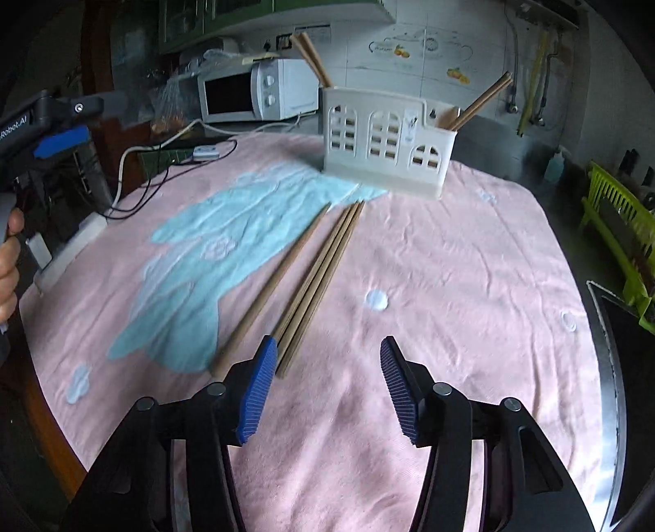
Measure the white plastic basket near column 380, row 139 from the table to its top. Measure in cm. 13.4 centimetres
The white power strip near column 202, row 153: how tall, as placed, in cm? 2.5 centimetres
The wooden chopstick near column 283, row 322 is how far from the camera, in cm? 18.9 centimetres
